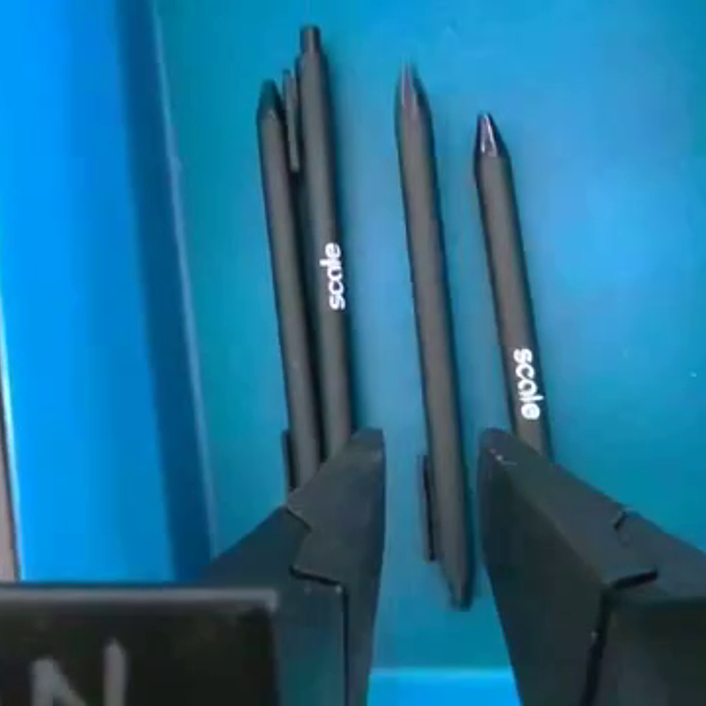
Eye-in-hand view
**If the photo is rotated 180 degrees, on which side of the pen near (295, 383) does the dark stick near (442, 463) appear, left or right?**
Left.

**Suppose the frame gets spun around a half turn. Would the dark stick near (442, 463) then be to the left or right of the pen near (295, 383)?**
Left.

